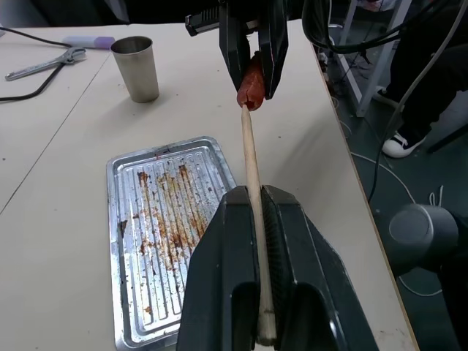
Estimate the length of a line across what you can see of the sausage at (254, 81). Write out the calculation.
Physical size: about 1.3 cm
Endpoints: (243, 77), (264, 85)
Size in pixels = sqrt((264 - 243)^2 + (85 - 77)^2) = 22 px
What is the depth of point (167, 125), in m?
0.414
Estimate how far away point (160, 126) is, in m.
0.414
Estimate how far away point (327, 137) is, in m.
0.383
